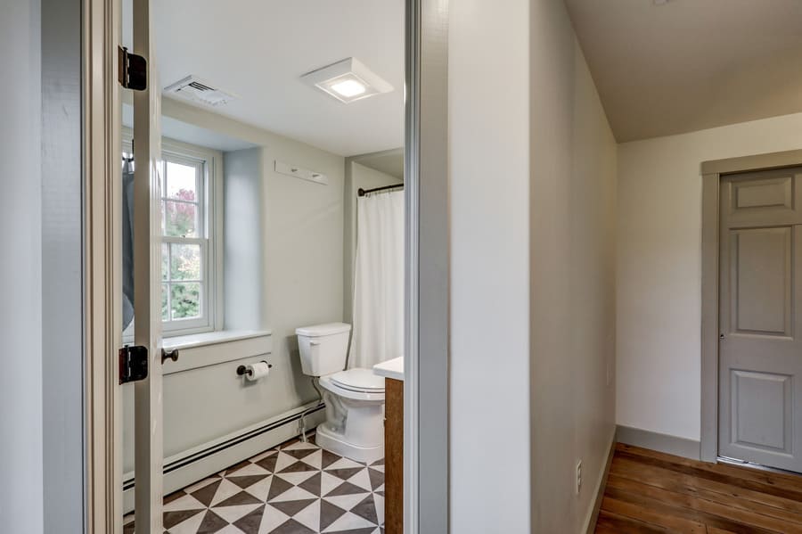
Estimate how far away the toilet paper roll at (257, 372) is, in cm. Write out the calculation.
Edge pixels: (245, 374), (270, 368)
Actual span ~ 17.8 cm
Span in the image = sqrt((270 - 245)**2 + (374 - 368)**2) = 26 px
Focal length ~ 400 px
Distance from the camera = focal length * actual span / span in the image = 400 * 17.8 / 26 = 273.8 cm
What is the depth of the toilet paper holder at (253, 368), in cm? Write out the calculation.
Edge pixels: (236, 374), (272, 366)
Actual span ~ 24.4 cm
Span in the image = sqrt((272 - 236)**2 + (374 - 366)**2) = 37 px
Distance from the camera = focal length * actual span / span in the image = 400 * 24.4 / 37 = 263.8 cm
